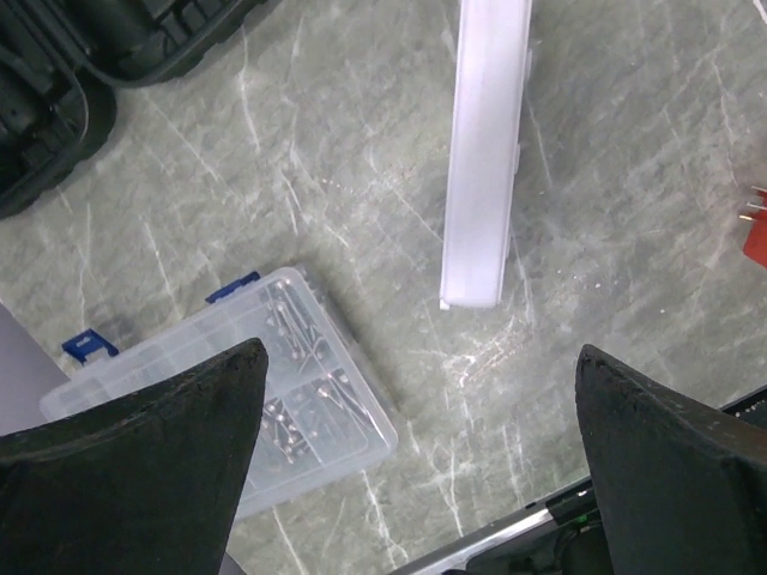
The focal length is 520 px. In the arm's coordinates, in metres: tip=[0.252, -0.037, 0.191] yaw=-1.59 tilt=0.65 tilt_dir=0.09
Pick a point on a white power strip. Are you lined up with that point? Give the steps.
White power strip: pixel (485, 145)
Where the gripper would land if lowered vertically: (449, 275)
Gap right in the picture: about 0.016 m
Gap up in the picture: about 0.060 m
Picture right, in the arm's axes = (cos(yaw), sin(yaw)) = (cos(-1.59), sin(-1.59)) = (-0.019, -1.000)
Picture up, in the arm's axes = (-sin(yaw), cos(yaw)) = (1.000, -0.019)
Move = gap right * picture right + gap up * picture up = 0.016 * (-0.019, -1.000) + 0.060 * (1.000, -0.019) = (0.060, -0.017) m
New position = tip + move = (0.252, -0.037) + (0.060, -0.017) = (0.312, -0.054) m
Length of the move = sqrt(0.060^2 + (-0.017)^2) = 0.062 m
Lined up (within 0.02 m)? 0.062 >= 0.02, so no
